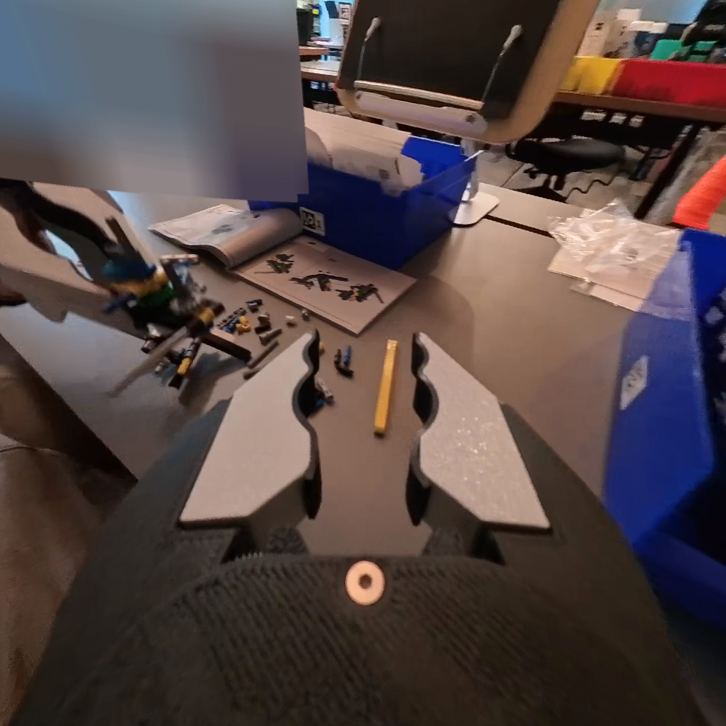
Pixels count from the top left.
(1) Can you tell how far point (636,453) is from the camera? No need to be exact. Don't use digits.
Solution: Nineteen centimetres.
(2) How far is point (514,59) from where the picture was taken? No need to be exact. Don't use digits.
Solution: Thirty-seven centimetres.
(3) Estimate the true distance between point (636,453) and point (514,478). No need to be exact. Don't use digits.
Solution: Eighteen centimetres.
(4) What's the depth to point (514,478)? No need to be exact. Don't use digits.
Solution: Seven centimetres.
(5) In terms of depth, which comes first from the camera: point (624,508) or point (725,326)?
Solution: Point (624,508).
(6) camera to point (334,561) distance pls
No need to be exact. Don't use digits.
Solution: Five centimetres.
(7) quick q: point (712,59) under 70 centimetres from the cam?
Solution: No.
